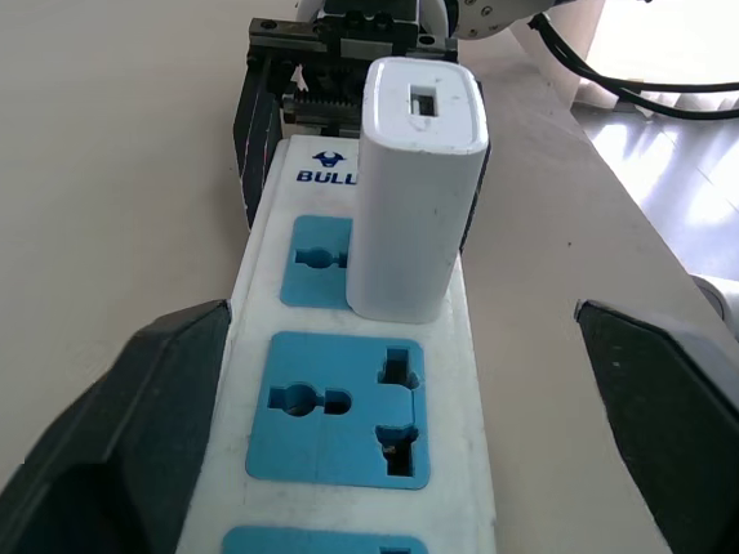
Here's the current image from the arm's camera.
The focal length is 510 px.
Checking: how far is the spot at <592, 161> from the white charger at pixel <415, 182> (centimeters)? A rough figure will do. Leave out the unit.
18

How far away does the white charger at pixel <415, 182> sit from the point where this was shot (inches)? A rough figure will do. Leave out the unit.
4

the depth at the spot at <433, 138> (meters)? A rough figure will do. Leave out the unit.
0.10

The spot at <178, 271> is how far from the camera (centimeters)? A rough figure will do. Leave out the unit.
17

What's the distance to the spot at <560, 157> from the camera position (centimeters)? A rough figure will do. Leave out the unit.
24

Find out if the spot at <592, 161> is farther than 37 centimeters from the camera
No

